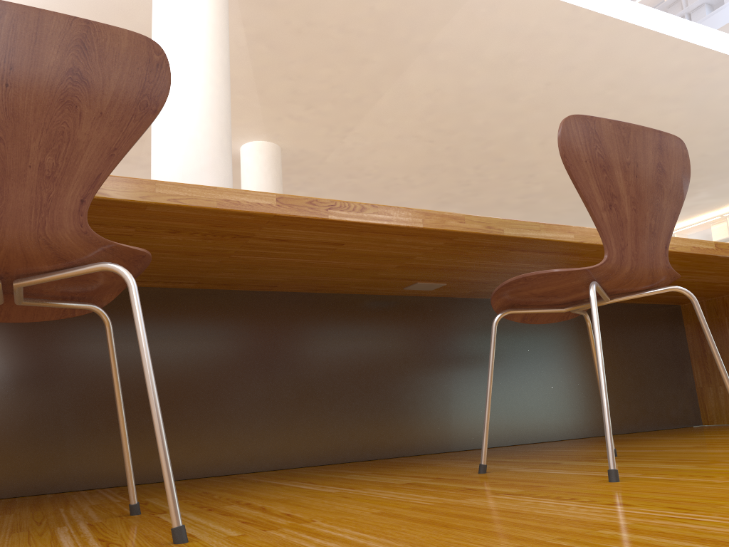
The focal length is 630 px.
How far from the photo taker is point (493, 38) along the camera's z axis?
204 inches

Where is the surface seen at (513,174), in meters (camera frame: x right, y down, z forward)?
(1.83, -1.22, 7.73)

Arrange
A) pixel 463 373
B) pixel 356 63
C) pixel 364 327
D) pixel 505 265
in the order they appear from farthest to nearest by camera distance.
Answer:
pixel 356 63 → pixel 463 373 → pixel 364 327 → pixel 505 265

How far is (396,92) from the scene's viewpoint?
586 centimetres

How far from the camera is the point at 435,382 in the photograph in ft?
7.41

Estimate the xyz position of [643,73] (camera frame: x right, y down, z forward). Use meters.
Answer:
(2.51, -1.80, 5.66)

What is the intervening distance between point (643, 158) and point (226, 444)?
1.36 m

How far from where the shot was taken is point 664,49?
5.33 m

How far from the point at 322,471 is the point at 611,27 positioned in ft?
15.2

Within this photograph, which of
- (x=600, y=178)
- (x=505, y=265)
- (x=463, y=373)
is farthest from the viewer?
(x=463, y=373)

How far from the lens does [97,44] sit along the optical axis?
86 cm

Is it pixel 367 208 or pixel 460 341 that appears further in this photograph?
pixel 460 341

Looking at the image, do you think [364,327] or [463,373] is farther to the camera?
[463,373]

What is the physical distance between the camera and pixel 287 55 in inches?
202

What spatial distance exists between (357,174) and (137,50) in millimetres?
6639

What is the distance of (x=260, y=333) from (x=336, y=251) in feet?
1.68

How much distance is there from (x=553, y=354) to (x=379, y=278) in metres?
0.97

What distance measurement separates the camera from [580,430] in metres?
2.52

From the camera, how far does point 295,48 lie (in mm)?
5059

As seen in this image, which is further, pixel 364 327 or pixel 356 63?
pixel 356 63

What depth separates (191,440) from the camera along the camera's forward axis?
6.00 feet

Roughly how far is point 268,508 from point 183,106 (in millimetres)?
2717

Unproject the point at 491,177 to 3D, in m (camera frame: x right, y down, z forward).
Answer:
(1.57, -1.18, 7.80)
